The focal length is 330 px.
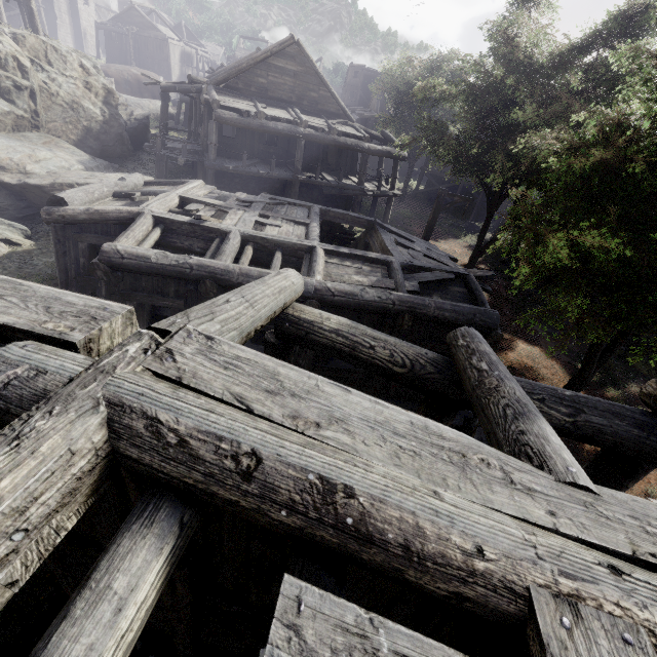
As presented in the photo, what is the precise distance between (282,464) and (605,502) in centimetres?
153

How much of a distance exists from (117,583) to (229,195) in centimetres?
1262

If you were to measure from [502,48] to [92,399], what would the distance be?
18929 millimetres

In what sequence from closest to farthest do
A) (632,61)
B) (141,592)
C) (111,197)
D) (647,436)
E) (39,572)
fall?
(141,592)
(647,436)
(39,572)
(632,61)
(111,197)

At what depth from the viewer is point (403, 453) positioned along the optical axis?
1517 millimetres

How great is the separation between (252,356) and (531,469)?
1526mm

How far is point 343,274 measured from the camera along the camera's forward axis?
27.5 ft

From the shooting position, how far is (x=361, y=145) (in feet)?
63.4

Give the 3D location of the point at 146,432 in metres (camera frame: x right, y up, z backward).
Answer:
(-0.74, -0.42, -1.33)

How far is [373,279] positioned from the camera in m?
8.38

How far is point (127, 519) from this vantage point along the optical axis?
1283mm

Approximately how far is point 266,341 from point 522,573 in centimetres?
353

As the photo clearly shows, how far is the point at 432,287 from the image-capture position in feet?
29.0

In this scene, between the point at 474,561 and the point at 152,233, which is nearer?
the point at 474,561

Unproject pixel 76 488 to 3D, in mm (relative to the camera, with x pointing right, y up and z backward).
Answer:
(-908, -575, -1184)

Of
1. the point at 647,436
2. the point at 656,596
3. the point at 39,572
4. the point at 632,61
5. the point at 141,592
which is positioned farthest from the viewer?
the point at 632,61

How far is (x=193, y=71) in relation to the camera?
5681cm

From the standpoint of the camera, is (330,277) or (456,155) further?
(456,155)

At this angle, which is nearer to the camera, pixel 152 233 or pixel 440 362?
pixel 440 362

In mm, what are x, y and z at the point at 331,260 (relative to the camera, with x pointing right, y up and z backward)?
(69, 1830, -8805)

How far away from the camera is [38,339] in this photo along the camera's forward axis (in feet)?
5.48

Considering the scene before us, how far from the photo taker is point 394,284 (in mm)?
8305

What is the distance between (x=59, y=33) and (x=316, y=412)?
81.9 meters
